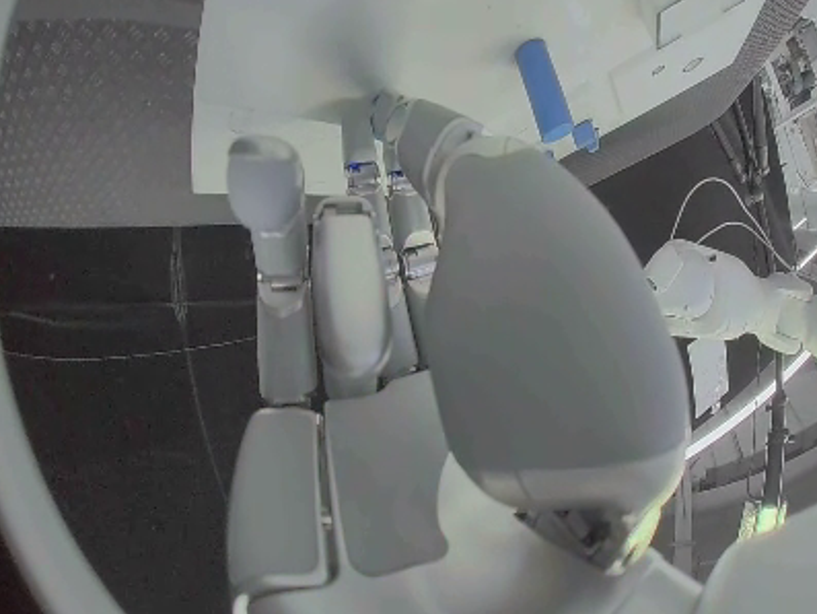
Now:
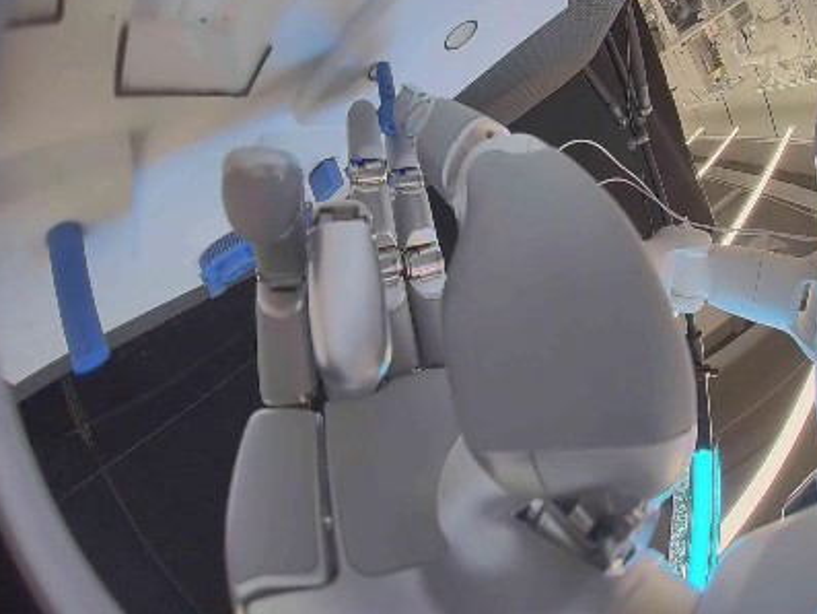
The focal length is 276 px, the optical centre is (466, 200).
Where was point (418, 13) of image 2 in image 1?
[688, 46]
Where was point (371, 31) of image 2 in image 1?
[673, 47]
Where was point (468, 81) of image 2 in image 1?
[664, 101]
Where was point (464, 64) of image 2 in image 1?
[673, 87]
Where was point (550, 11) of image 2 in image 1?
[722, 65]
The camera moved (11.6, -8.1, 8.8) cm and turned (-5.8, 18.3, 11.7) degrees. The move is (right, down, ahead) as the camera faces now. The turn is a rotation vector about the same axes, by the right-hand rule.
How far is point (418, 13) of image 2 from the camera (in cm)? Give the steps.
Same point in image 1: (688, 46)
Lens distortion: too large to triangulate
Depth by eye: about 11.2 cm
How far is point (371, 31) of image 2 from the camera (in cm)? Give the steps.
Same point in image 1: (673, 47)
Lens distortion: too large to triangulate
Depth by eye: about 10.2 cm
